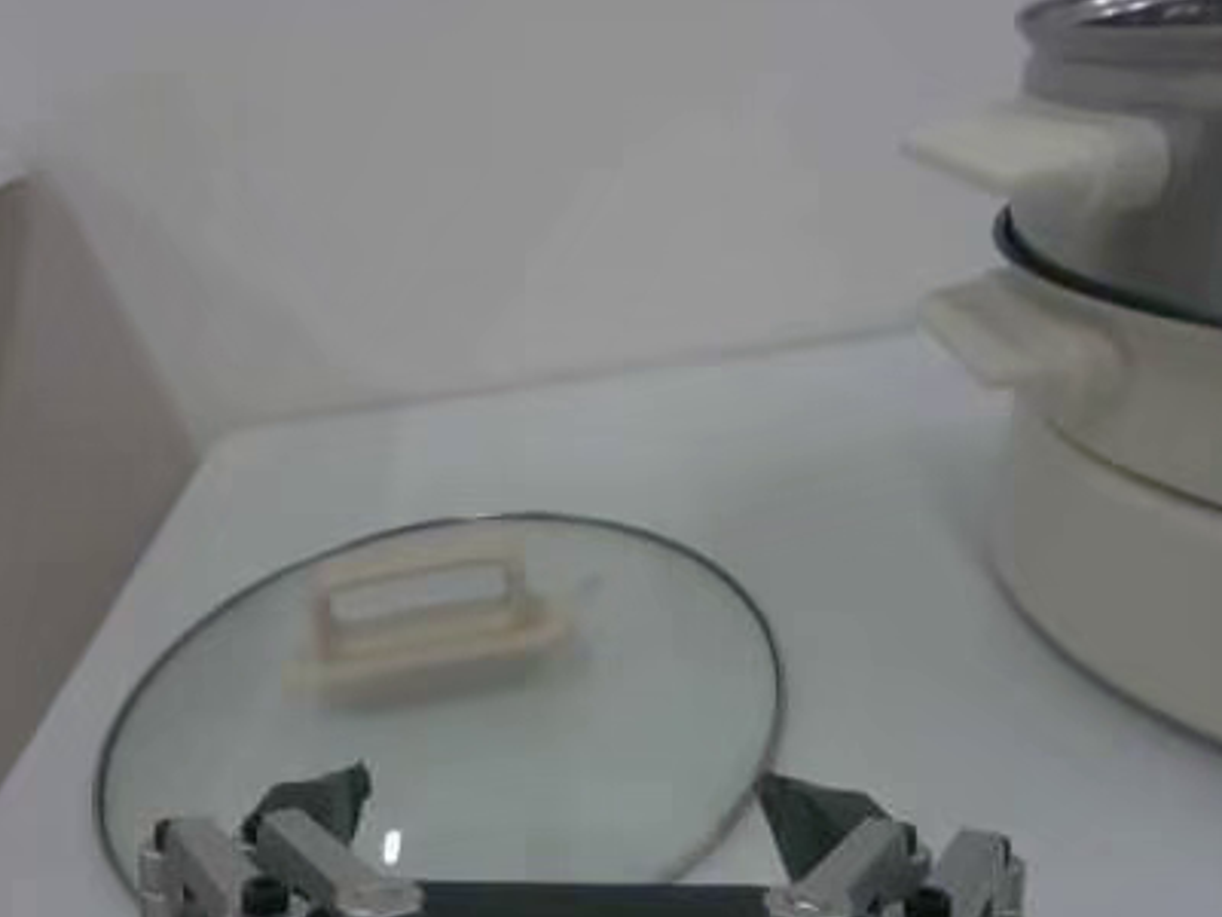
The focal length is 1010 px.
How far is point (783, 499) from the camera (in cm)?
51.8
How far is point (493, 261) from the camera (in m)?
0.665
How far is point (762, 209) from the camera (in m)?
0.649
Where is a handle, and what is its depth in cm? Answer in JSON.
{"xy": [1070, 157], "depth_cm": 27.4}
